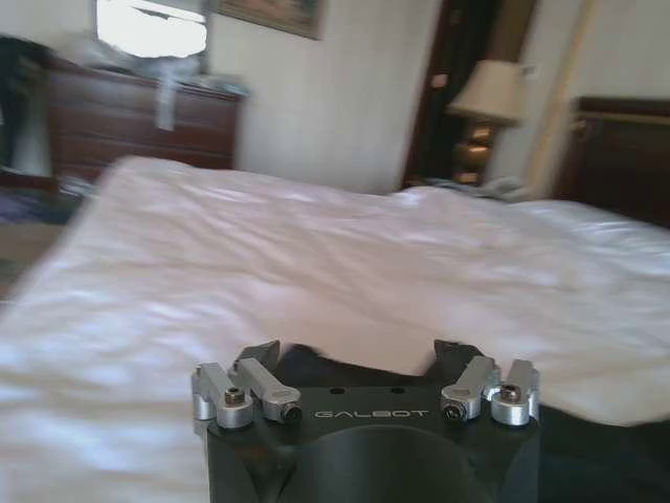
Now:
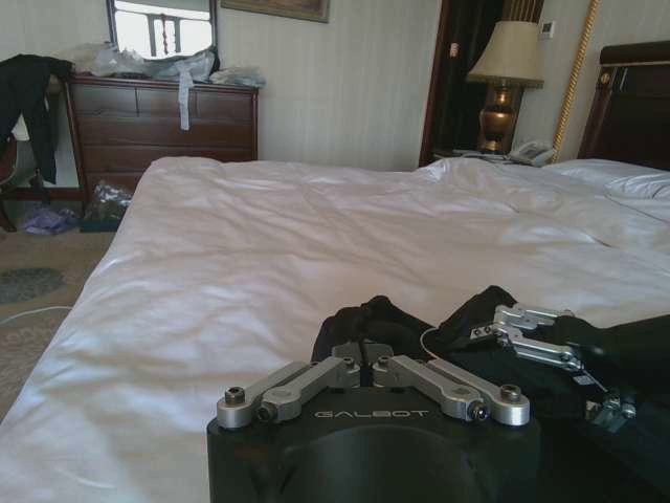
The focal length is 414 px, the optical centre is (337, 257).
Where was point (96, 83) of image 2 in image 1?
[77, 73]
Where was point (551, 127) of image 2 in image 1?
[525, 166]
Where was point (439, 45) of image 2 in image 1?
[425, 76]
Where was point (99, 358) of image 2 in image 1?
[15, 376]
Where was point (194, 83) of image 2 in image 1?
[179, 84]
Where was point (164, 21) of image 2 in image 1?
[154, 17]
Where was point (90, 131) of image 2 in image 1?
[64, 121]
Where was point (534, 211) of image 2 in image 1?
[500, 248]
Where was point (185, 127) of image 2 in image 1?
[166, 127]
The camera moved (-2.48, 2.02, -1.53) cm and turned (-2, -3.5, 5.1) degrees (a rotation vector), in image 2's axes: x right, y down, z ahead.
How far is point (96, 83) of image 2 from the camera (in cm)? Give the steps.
In image 1: (77, 73)
Lens distortion: small
With the camera's turn undone = (77, 73) rotated by (2, 3.5, -5.1) degrees = (92, 85)
Parallax in x = 92 − 96 = -4 px, too small to triangulate
Depth by eye ≈ 251.8 cm
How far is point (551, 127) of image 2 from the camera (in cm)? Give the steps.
In image 1: (525, 166)
Lens distortion: small
With the camera's turn undone = (525, 166) rotated by (2, 3.5, -5.1) degrees = (548, 130)
Parallax in x = 548 − 551 = -3 px, too small to triangulate
Depth by eye ≈ 242.5 cm
